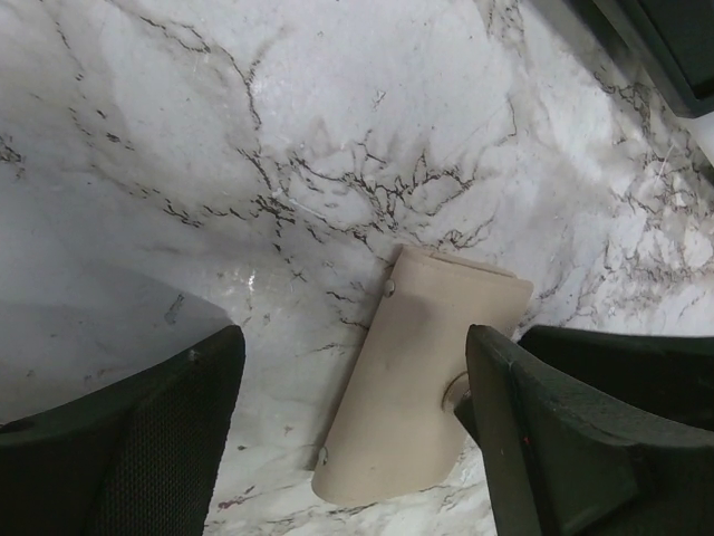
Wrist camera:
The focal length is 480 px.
What's the 3D distance the spot at pixel <20, 103> to the spot at pixel <661, 37>? In cm, please. No need to be exact.
Answer:
Roughly 19 centimeters
What is the depth separation between the spot at pixel <345, 68> and the spot at pixel <452, 503>, the farther of the two? In cm, please. No need to be exact.
Answer:
Roughly 15 centimeters
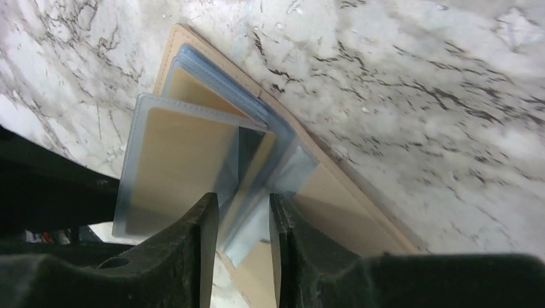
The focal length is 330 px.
What's the 3D distance the spot at pixel <407, 167> to the spot at pixel <205, 238>? In cm, please. No need to be exact.
Answer:
Roughly 8 centimeters
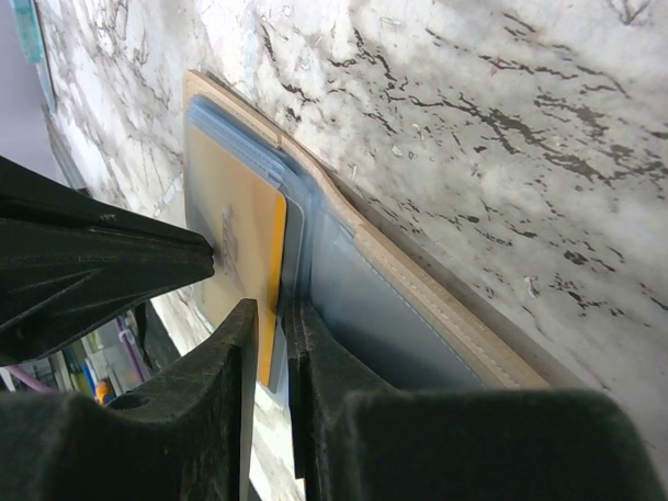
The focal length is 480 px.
What's the 3D distance the spot at pixel <591, 181> to the spot at pixel <305, 200>? In cm, please. No need to be exact.
Answer:
Roughly 7 centimeters
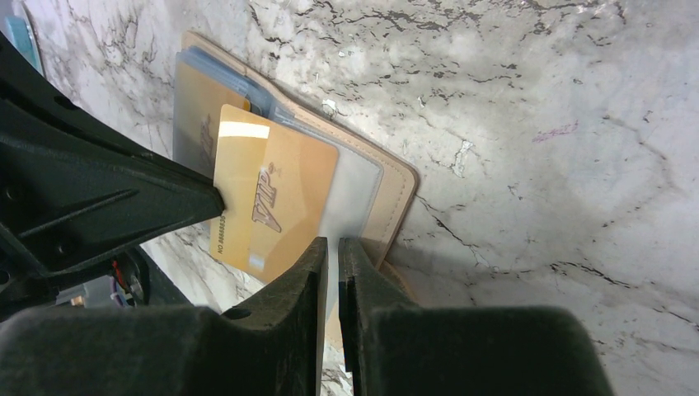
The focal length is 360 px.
What's the 3D distance the spot at pixel <26, 135> to the spot at pixel <509, 273>? In cm, please. No need to be exact.
Answer:
Roughly 18 centimeters
